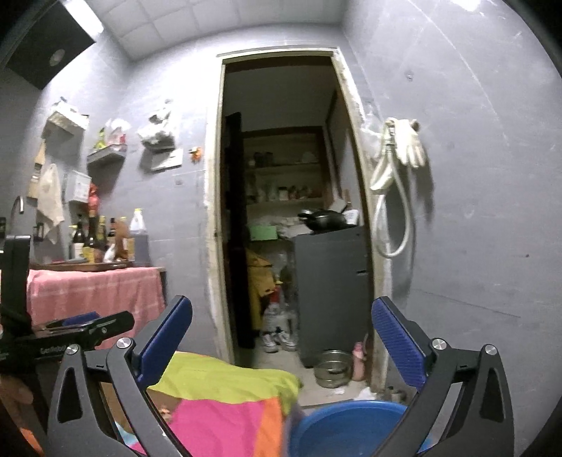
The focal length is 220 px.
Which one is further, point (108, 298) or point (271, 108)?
point (271, 108)

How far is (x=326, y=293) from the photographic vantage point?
120.4 centimetres

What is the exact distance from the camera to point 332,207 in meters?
2.031

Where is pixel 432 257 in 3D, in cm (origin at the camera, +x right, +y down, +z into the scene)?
(55.7, 8.2, 63.7)

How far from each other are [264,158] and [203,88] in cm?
131.8

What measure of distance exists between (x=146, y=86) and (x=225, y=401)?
1.616 m

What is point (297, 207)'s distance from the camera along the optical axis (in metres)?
2.185

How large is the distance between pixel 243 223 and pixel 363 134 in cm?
127.5

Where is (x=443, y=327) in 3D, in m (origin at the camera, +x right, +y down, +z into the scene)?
(0.573, 0.324, 0.538)

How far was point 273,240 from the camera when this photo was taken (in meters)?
2.061

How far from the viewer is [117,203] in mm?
891

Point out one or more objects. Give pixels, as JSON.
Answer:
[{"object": "bottles", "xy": [92, 239]}]

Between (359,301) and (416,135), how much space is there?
96.8 centimetres

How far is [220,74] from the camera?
95.4 cm

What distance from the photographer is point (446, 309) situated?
0.535m

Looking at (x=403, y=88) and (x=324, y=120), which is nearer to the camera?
(x=403, y=88)

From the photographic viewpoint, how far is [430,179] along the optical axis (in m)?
0.611

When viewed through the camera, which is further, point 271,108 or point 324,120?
point 324,120
